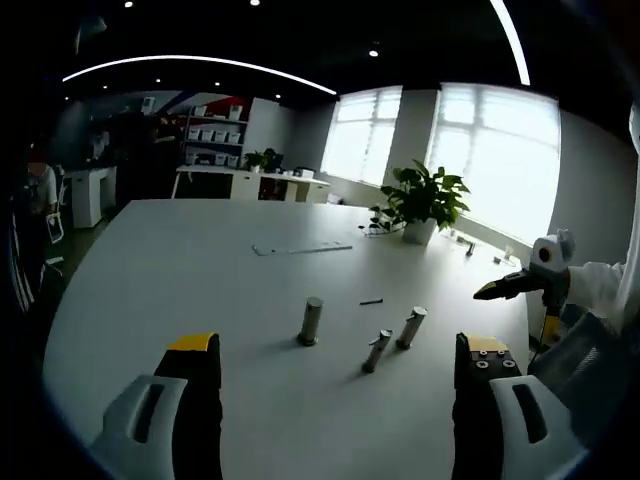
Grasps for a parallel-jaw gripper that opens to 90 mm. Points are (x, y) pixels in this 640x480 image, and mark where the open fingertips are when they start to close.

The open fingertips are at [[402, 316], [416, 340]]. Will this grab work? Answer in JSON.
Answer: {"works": true}

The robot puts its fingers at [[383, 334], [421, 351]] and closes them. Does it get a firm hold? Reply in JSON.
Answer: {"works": false, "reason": "misses"}

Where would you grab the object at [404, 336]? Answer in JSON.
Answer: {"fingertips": [[404, 315], [415, 341]]}

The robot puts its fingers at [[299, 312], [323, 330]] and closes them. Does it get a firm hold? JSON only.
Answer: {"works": true}

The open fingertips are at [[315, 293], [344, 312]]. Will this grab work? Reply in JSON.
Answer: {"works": false, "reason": "misses"}

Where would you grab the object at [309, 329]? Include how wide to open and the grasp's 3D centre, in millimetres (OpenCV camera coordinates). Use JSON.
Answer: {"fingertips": [[294, 317], [327, 324]], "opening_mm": 41, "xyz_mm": [-27, 93, 245]}

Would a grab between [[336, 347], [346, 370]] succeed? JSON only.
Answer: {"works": false, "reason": "misses"}

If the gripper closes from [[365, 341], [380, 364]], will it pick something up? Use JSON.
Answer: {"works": true}

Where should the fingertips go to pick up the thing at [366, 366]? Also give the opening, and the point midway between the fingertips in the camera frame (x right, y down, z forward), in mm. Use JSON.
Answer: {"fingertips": [[366, 342], [379, 363]], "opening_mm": 34, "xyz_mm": [45, 123, 216]}

